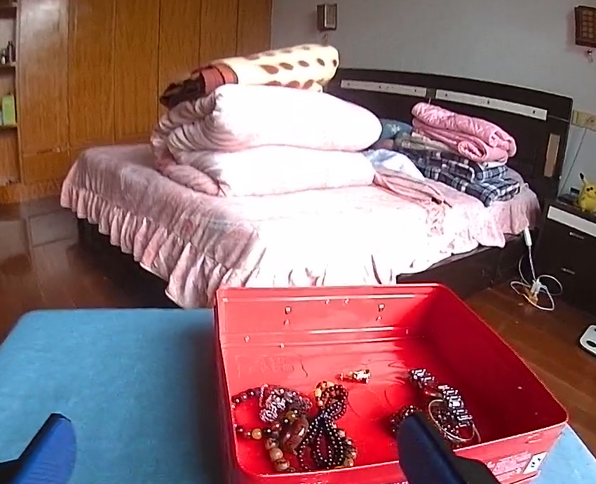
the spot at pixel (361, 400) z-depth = 36.7 cm
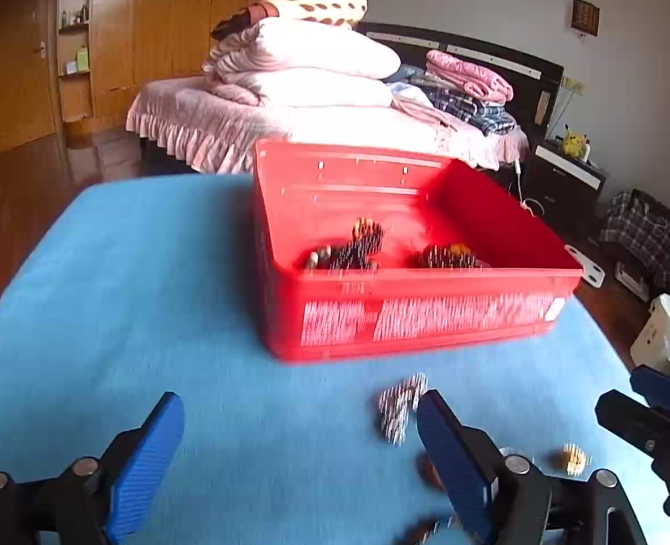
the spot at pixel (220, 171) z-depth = 107.3 cm
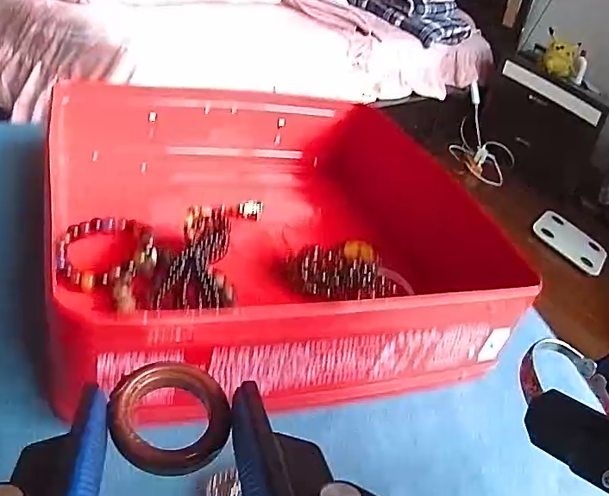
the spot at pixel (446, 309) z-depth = 23.8 cm
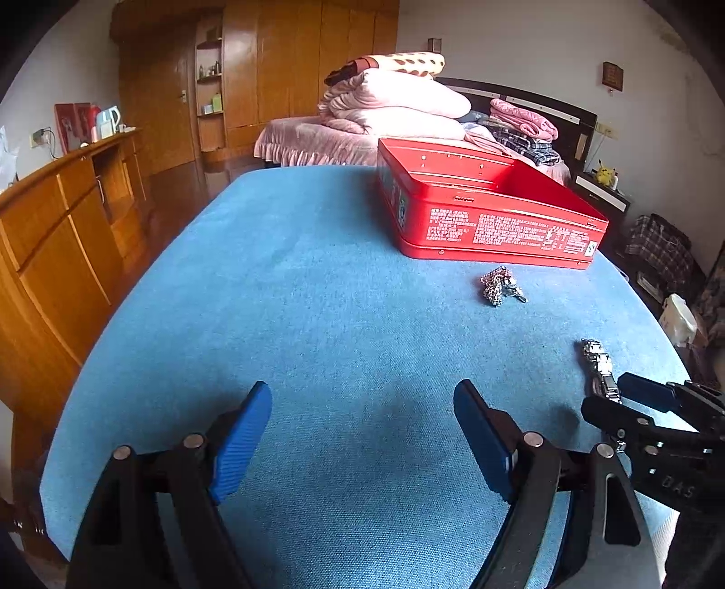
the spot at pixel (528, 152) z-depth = 132.1 cm
